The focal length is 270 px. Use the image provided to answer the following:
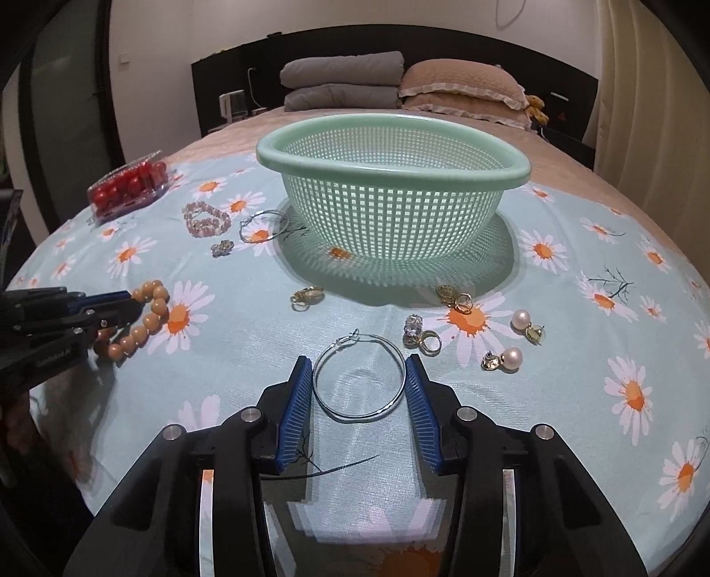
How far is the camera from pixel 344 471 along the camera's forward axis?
0.095m

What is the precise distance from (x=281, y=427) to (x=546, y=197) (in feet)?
1.257

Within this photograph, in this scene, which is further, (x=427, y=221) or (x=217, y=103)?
(x=217, y=103)

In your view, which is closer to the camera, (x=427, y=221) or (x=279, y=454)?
(x=279, y=454)

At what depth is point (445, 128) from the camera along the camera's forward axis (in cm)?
23.5

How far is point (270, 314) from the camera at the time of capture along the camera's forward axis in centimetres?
15.2

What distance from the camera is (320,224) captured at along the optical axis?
0.556 ft

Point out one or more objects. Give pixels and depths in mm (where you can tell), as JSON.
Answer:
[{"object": "mint green basket", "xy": [395, 155], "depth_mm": 274}, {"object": "silver hoop earring", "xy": [360, 382]}, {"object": "ring", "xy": [428, 342]}]

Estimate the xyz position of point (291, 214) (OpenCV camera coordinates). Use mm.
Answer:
(-58, -74, 241)

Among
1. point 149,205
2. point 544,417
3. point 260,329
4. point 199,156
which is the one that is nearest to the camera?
point 544,417

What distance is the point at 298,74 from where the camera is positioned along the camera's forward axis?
3.455ft

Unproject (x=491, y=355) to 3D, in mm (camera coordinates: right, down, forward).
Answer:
(71, 31, 127)

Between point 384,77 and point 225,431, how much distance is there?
4.843 ft

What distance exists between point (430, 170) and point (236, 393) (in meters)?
0.139

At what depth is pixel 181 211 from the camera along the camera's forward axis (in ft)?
0.884

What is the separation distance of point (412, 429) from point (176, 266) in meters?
0.208

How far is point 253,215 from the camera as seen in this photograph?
0.243 m

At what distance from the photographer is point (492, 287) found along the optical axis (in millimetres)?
166
